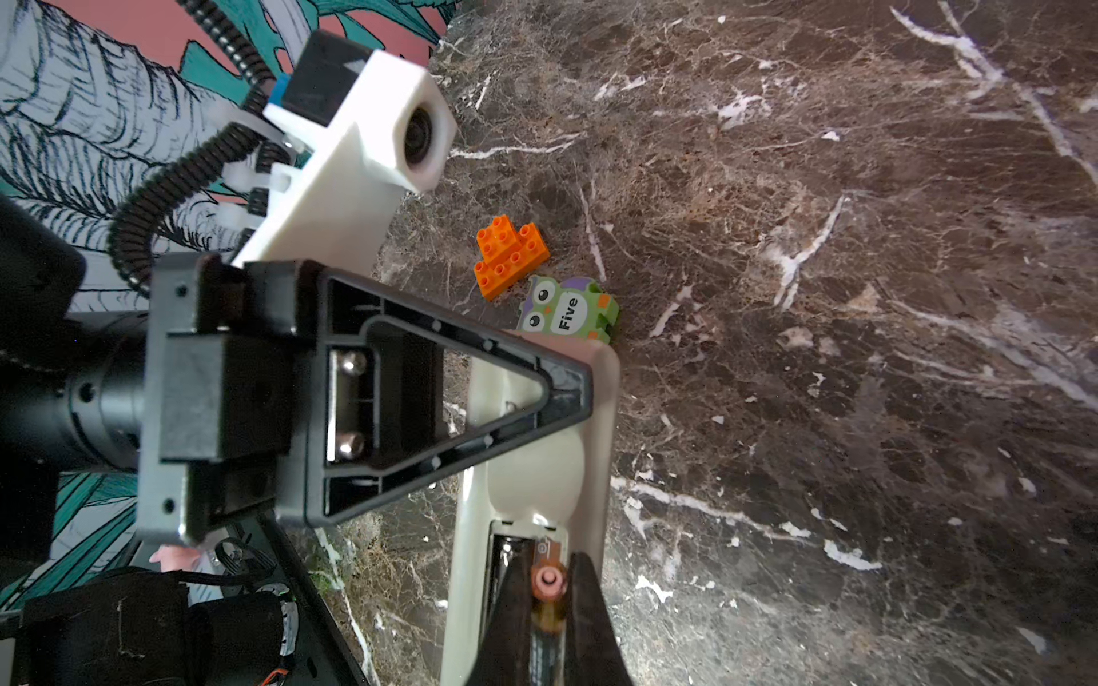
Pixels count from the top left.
> Between the orange brick at column 512, row 251 and the green owl block at column 569, row 308, how far is it? A rough figure will do.
8cm
> How wide is the orange brick at column 512, row 251 from the gripper's point of view? A rough figure will do.
6cm
> depth of the green owl block at column 569, row 308
A rough figure will do.
26cm
